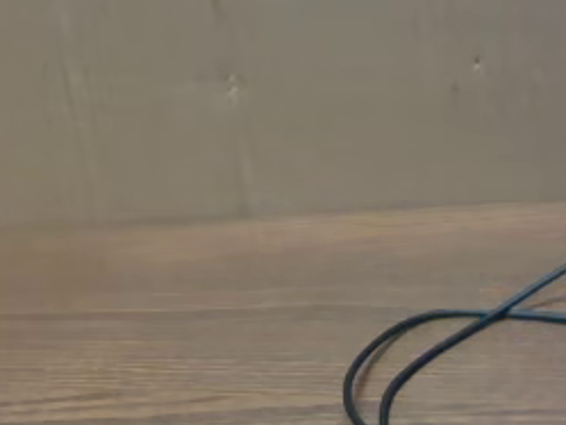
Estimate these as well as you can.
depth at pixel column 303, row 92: 61.1 cm
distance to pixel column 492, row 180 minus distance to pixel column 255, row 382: 17.9 cm
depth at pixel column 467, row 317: 46.9 cm
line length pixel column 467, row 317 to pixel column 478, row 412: 9.1 cm
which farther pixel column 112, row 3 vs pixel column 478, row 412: Pixel column 112, row 3
